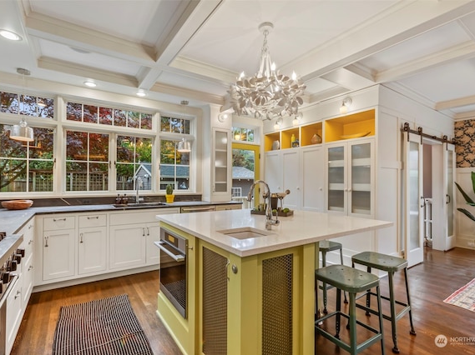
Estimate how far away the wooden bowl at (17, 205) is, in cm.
308.4
